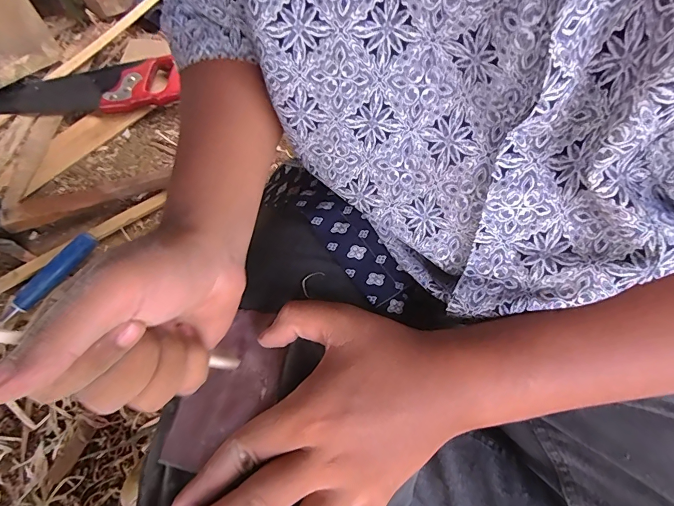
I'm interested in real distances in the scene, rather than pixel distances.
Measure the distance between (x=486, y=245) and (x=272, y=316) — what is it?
0.147 m

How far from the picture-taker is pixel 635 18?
0.165 meters

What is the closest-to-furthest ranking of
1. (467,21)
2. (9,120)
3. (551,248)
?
(467,21)
(551,248)
(9,120)

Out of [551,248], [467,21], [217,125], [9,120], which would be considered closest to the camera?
[467,21]

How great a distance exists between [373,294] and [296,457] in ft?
0.368

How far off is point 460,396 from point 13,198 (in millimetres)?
606

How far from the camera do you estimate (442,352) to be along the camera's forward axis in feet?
0.748

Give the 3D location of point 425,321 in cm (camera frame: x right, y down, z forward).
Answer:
(6.0, 4.7, 27.2)

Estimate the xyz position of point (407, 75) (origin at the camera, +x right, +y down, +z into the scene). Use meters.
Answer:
(0.038, -0.096, 0.217)

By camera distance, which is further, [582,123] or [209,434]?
[209,434]

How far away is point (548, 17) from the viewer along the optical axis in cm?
15.8

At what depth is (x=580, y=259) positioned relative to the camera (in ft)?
0.730

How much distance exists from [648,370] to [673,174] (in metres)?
0.106

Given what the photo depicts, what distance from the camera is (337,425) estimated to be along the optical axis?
214 millimetres

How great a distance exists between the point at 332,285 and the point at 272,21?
6.36 inches

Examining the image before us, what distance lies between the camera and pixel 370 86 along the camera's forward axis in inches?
8.90

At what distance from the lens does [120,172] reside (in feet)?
1.821

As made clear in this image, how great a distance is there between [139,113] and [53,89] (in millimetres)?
147

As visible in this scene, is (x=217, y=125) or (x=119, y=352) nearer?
(x=119, y=352)

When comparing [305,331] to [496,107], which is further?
[305,331]

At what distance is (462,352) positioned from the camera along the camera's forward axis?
22.6 centimetres

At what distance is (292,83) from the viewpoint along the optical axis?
23.6cm

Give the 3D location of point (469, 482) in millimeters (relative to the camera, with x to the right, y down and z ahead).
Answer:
(112, 195, 341)
